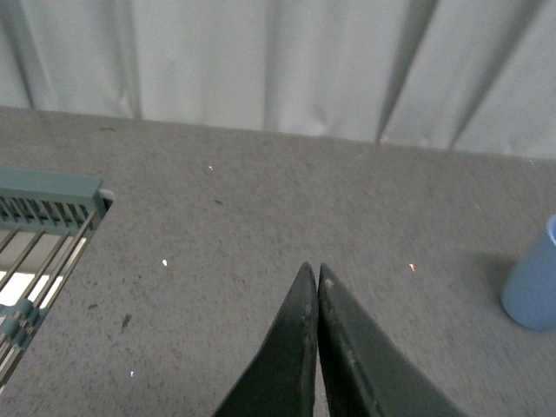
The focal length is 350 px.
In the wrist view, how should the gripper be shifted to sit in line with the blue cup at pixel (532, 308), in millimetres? 239 right / 180 down
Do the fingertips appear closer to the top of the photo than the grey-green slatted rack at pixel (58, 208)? No
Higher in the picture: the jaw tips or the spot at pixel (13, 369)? The jaw tips
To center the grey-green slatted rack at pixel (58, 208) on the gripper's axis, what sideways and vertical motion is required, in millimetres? 285 left / 144 down
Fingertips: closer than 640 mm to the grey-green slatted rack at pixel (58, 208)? Yes
